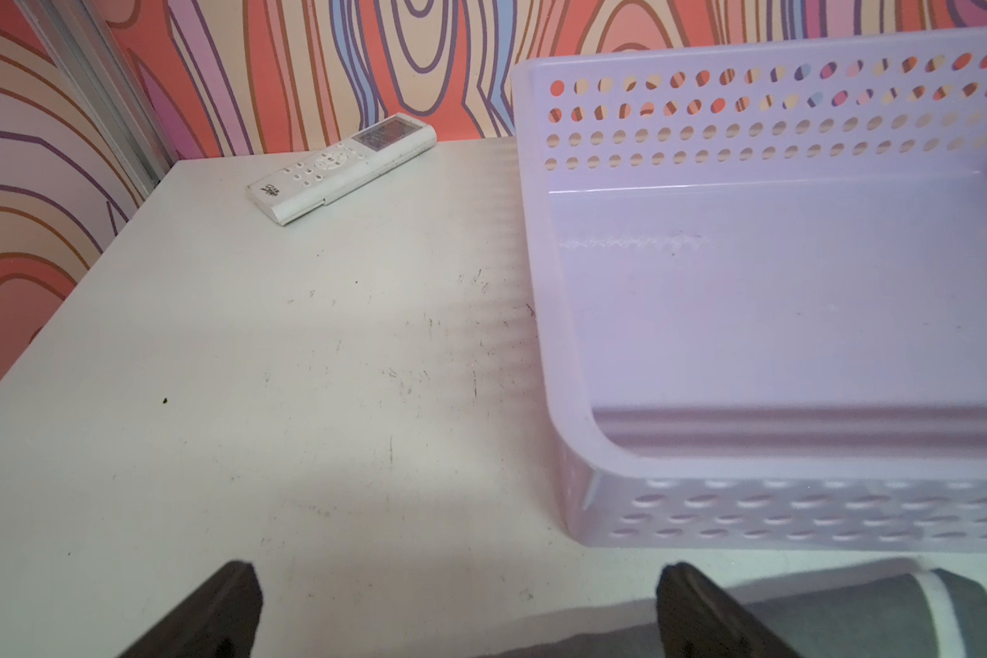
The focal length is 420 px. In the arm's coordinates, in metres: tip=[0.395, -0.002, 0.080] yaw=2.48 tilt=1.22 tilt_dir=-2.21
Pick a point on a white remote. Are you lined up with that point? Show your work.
White remote: pixel (340, 166)
Spot straight below the gripper: (468, 651)
Offset right in the image ≈ -0.092 m
Offset up in the image ≈ 0.295 m
Image right, in the arm's axes = (cos(yaw), sin(yaw)) = (cos(2.48), sin(2.48)) = (-0.789, 0.614)
Image up, in the arm's axes = (-sin(yaw), cos(yaw)) = (-0.614, -0.789)
Move = offset right * image right + offset up * image up = -0.092 * (-0.789, 0.614) + 0.295 * (-0.614, -0.789) = (-0.109, -0.289) m
Target = tip + move = (0.395, -0.002) + (-0.109, -0.289) = (0.286, -0.291) m
Length of the move = sqrt((-0.109)^2 + (-0.289)^2) = 0.309 m
Lined up (within 0.02 m)? 0.309 >= 0.02, so no
